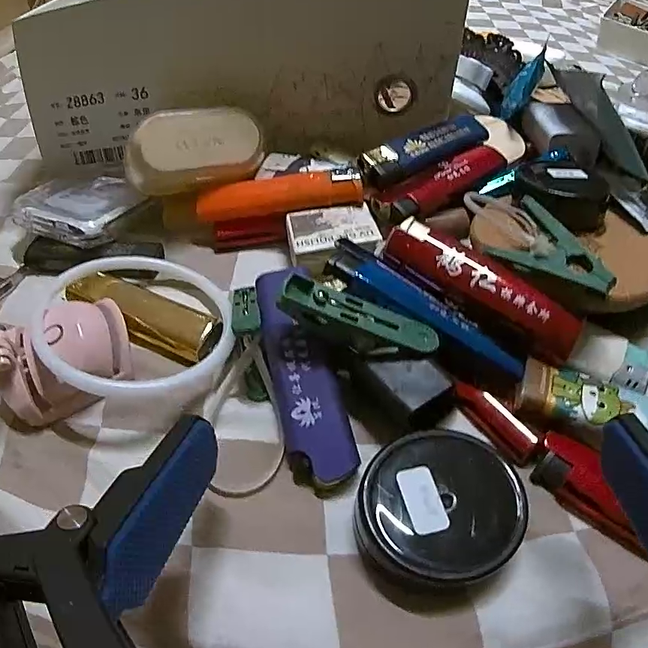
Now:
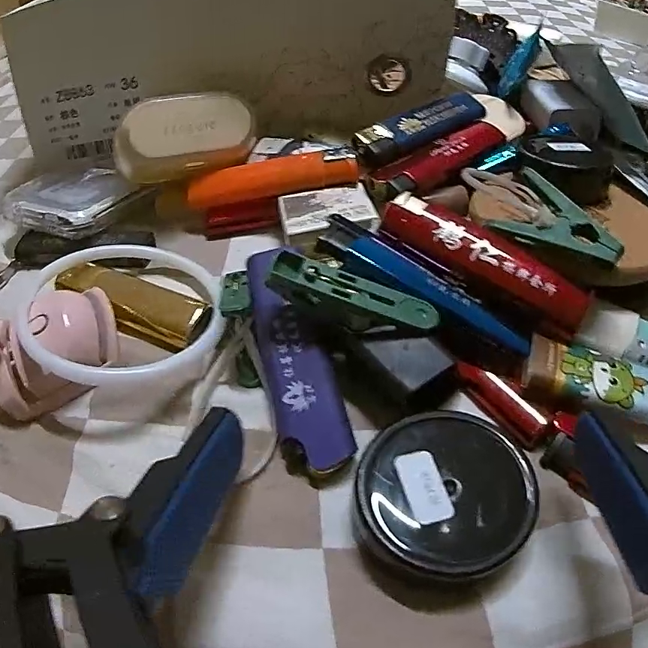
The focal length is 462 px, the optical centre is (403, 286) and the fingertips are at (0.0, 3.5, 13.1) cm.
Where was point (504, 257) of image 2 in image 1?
[502, 284]
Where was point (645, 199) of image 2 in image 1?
[639, 226]
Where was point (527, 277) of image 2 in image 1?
[523, 304]
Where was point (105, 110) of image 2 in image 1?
[115, 118]
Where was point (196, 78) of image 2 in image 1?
[206, 91]
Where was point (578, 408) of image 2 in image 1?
[567, 429]
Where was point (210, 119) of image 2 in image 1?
[220, 135]
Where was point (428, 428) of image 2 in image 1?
[426, 445]
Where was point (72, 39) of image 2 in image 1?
[84, 47]
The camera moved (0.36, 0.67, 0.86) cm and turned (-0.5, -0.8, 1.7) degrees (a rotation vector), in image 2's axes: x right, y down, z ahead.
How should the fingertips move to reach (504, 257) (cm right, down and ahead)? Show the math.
In image 1: (502, 284)
Lens distortion: small
Corrected for the turn = (502, 284) rotated by (0.5, 0.8, -1.7) degrees = (509, 277)
Shift in y = 277 - 257 = 20 px
Pixels from centre = 277 - 286 = -9 px
Depth = (focal length × move down - pixels from centre × move ahead) / shift = (462 × 0.67 - (-9) × 0.86) / 20 = (309.54 - (-7.74)) / 20 = 317.28 / 20 = 15.9 cm
Right of the camera = (x - centre x) × depth / focal length = (504 - 403) × 15.9 / 462 = 3.5 cm
Down from the camera = (y - centre y) × depth / focal length = (257 - 286) × 15.9 / 462 = -1.0 cm
From the fingertips = (right, down, depth) - fingertips = (3.5, -1.0, 15.9) - (0.0, 3.5, 13.1) = (3.5, -4.5, 2.8) cm
Between the fingers? no
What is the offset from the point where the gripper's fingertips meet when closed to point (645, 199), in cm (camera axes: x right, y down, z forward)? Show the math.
In image 1: (639, 226)
Lens distortion: too large to triangulate
Depth by eye ≈ 20.1 cm
Right of the camera ≈ 11.8 cm
Down from the camera ≈ -4.3 cm
From the fingertips = (right, down, depth) - fingertips = (11.8, -4.3, 20.1) - (0.0, 3.5, 13.1) = (11.8, -7.8, 7.0) cm
Between the fingers? no
